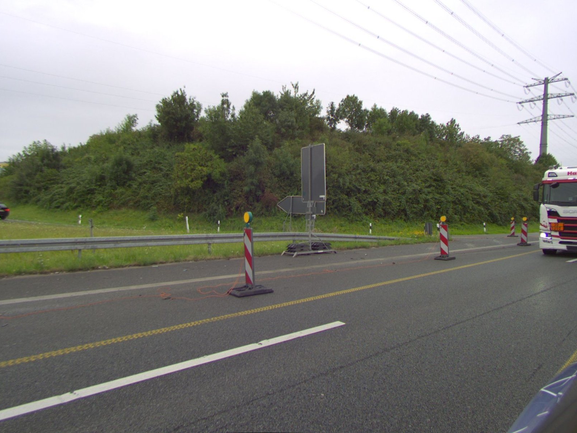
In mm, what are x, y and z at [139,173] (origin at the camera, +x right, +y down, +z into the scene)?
(-15758, -4399, 36750)

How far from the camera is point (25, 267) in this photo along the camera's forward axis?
820 cm

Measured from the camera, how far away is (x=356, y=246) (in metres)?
16.1

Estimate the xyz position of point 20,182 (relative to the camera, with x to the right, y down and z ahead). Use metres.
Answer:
(-30.48, -3.66, 38.69)

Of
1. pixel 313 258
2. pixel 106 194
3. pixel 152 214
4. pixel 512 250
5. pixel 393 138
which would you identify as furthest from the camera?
pixel 393 138

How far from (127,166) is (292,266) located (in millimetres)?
30212

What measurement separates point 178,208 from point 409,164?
87.0ft

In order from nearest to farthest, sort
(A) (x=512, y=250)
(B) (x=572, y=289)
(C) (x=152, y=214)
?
(B) (x=572, y=289)
(A) (x=512, y=250)
(C) (x=152, y=214)

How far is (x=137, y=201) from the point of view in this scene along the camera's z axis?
3353cm

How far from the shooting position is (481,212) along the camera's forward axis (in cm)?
4162

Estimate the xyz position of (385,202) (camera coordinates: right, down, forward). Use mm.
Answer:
(9276, -1283, 35033)

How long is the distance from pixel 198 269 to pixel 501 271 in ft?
26.7

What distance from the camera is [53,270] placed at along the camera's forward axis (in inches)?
328

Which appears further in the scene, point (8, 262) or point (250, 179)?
point (250, 179)

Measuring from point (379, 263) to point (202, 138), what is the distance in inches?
1380

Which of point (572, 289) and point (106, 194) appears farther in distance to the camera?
point (106, 194)

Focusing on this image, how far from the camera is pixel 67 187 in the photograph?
34.9m

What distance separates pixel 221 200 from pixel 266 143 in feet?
33.1

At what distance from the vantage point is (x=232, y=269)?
9303 mm

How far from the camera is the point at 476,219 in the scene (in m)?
40.7

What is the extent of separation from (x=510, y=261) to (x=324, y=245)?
20.2 feet

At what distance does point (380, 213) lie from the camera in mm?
34417

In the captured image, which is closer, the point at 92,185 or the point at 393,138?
the point at 92,185
